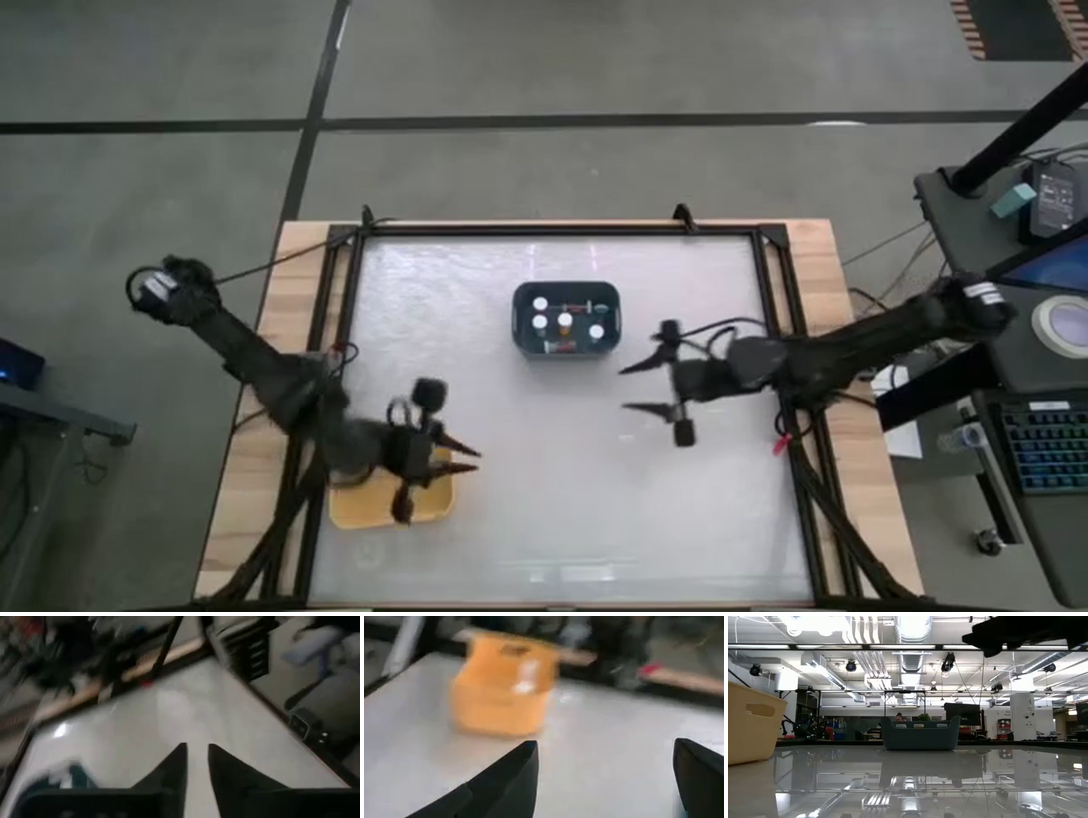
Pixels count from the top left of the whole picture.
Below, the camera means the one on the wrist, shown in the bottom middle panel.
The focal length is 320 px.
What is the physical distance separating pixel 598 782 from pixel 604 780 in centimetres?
1.1

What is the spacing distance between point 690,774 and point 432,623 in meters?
0.64

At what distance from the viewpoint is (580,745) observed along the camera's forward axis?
479 millimetres

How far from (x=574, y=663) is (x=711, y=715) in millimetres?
307

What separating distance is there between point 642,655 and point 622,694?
0.289 feet

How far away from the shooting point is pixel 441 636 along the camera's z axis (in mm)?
675

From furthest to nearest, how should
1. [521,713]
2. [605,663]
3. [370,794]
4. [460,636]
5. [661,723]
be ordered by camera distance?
[460,636], [605,663], [661,723], [521,713], [370,794]

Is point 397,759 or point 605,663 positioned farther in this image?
point 605,663

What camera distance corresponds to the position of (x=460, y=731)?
1.549 feet

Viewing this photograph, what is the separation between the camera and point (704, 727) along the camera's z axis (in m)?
0.58

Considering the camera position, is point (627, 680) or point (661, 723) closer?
point (661, 723)

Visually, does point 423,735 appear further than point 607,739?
No

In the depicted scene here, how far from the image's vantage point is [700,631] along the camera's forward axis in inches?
162.09

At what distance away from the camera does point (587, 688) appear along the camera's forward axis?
2.142ft

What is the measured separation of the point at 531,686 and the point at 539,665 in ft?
0.16

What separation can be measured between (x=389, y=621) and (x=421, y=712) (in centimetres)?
32.6

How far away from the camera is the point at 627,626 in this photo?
0.57 meters

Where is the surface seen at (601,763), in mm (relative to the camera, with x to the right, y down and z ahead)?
(80, 65, 450)

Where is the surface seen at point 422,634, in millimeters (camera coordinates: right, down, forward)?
(-232, -160, 647)

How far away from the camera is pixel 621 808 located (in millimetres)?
382

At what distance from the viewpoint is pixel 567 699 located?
60.1 centimetres

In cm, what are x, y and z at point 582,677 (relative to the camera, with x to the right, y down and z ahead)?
(8.1, -8.2, 66.3)

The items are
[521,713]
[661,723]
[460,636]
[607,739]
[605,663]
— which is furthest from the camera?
[460,636]
